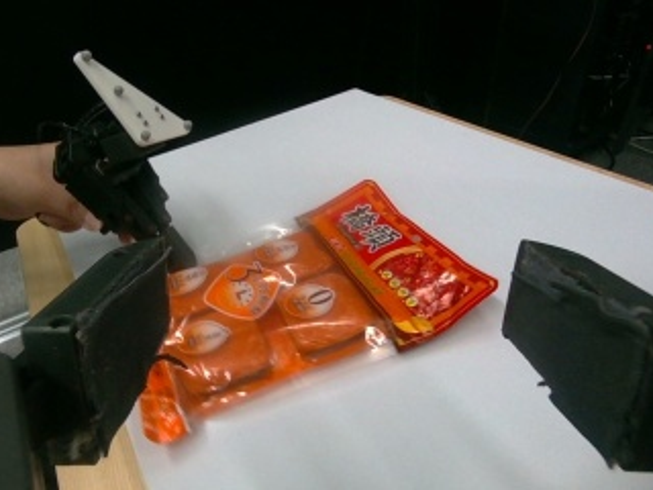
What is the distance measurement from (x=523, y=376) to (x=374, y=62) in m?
1.521

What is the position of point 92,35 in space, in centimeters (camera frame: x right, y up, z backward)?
(-57.2, 51.3, -103.8)

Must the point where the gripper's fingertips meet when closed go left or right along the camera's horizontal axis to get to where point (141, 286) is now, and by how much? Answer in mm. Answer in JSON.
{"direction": "left", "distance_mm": 34}

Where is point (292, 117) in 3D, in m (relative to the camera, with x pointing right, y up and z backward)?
(-0.052, 0.192, -0.665)

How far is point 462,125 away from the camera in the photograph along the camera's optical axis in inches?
23.60

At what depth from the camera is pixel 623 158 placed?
174.8 centimetres

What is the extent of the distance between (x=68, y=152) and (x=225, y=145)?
0.303 metres

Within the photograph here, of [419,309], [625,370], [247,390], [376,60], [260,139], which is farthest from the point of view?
[376,60]

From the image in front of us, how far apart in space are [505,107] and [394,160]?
1232 millimetres

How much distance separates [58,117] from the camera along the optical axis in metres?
1.085

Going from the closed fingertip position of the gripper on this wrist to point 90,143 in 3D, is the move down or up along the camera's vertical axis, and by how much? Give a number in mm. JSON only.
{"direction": "up", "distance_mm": 82}

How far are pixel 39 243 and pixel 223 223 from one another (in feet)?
0.720

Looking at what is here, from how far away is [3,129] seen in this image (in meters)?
1.018

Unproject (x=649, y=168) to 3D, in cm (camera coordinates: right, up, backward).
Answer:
(116.2, 27.7, -168.2)

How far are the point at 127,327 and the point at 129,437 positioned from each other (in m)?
0.238

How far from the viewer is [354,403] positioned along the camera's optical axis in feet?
0.923

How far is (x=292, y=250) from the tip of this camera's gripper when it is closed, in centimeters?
27.4

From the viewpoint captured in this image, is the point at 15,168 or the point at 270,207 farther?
the point at 270,207

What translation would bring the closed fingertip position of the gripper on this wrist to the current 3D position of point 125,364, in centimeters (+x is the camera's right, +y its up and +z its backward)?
(-3.5, -1.4, 3.9)

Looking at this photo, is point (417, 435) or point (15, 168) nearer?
point (417, 435)

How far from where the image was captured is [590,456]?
0.249 metres

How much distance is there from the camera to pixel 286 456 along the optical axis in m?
0.256

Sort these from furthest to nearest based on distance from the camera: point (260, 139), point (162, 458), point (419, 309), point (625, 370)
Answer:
point (260, 139), point (419, 309), point (162, 458), point (625, 370)

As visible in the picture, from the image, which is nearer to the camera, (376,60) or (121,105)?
(121,105)

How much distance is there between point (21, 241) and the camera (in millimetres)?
486

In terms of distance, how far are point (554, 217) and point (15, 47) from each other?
1151mm

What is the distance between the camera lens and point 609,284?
0.075 metres
